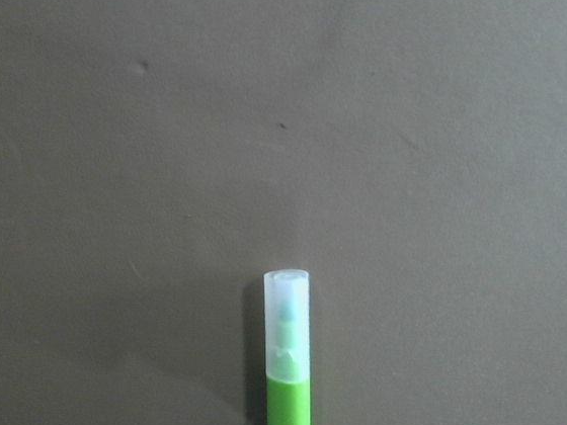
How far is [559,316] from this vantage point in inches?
7.05

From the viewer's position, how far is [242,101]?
162mm

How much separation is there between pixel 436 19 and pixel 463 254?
0.276 ft

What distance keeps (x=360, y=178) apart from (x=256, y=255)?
46 millimetres

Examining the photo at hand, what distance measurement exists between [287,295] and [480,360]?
0.270 ft

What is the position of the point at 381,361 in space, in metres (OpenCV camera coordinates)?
(0.037, 0.056, 0.176)

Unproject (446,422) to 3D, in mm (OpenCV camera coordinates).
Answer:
(63, 81, 180)

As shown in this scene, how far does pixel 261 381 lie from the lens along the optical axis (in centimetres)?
17.4

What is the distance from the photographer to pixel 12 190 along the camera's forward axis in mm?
160

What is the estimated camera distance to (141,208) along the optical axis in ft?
0.54

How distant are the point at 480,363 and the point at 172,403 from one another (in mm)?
116

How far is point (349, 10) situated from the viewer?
0.528 ft

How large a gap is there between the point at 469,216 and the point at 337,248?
0.05 metres

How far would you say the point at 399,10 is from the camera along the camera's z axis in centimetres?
16.2

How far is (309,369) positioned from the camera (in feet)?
0.57

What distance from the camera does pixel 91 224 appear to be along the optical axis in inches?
6.41

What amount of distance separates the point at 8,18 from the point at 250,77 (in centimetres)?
8.0

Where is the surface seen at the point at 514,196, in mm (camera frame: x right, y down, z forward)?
(85, -6, 173)
